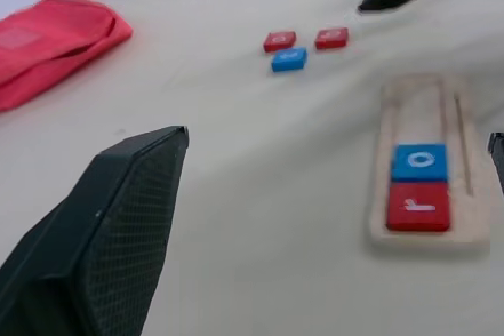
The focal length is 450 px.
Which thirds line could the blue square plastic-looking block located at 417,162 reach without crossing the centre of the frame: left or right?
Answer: right
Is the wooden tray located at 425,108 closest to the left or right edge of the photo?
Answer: right
